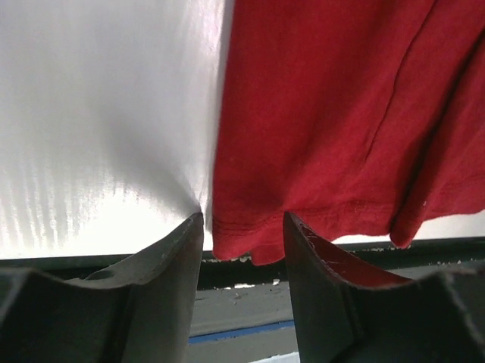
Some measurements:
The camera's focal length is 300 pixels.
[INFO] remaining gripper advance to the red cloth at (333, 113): 0.024m
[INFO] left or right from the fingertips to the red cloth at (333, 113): right
